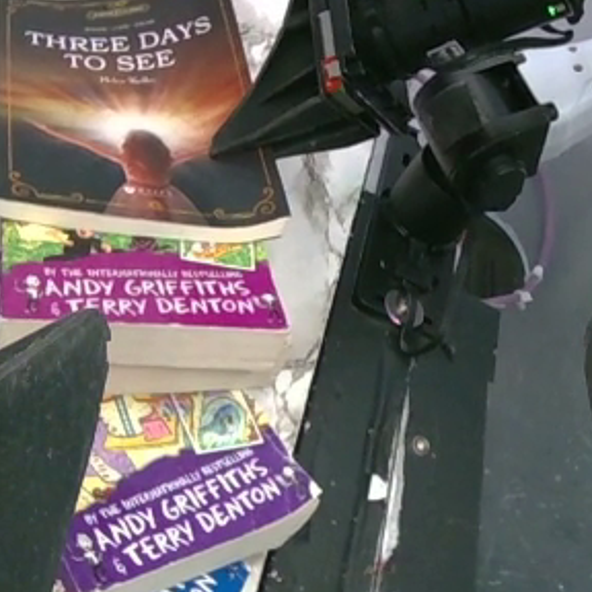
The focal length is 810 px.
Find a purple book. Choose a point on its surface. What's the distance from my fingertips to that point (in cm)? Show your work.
Where the fingertips would meet: at (344, 332), depth ≈ 14.9 cm
Purple book: at (216, 496), depth ≈ 37.2 cm
Ahead = object depth - fingertip depth = 37.2 - 14.9 = 22.3 cm
Right of the fingertips ≈ -6.9 cm
Down from the fingertips ≈ 10.4 cm
Total distance = √(ahead² + right² + down²) = √(22.3² + (-6.9)² + 10.4²) = 25.6 cm
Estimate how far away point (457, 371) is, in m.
0.554
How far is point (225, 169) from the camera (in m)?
0.446
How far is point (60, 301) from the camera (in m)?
0.347
